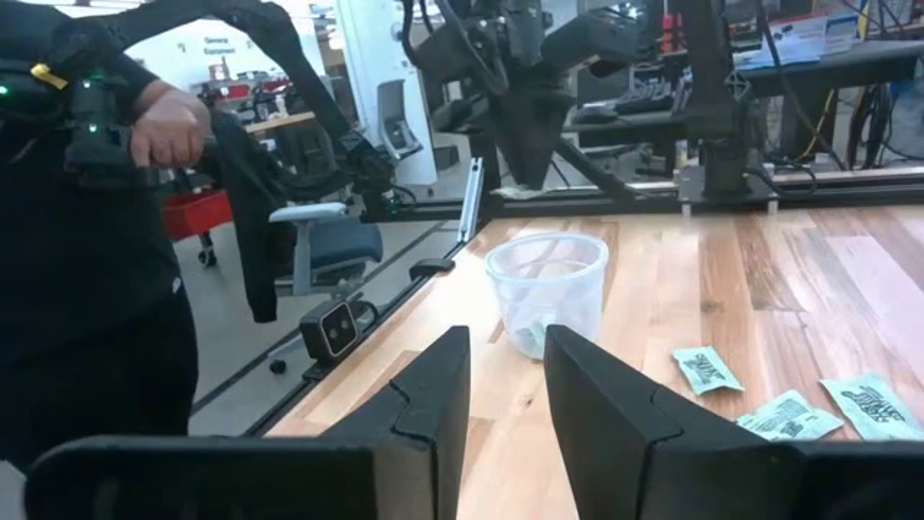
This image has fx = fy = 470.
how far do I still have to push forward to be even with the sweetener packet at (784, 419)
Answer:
14.2 centimetres
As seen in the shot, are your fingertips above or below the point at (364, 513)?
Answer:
above
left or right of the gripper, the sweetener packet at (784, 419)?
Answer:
right
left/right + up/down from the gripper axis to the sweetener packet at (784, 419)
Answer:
19.1 centimetres right and 13.9 centimetres down
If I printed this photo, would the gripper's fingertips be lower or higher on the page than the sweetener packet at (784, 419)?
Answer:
higher
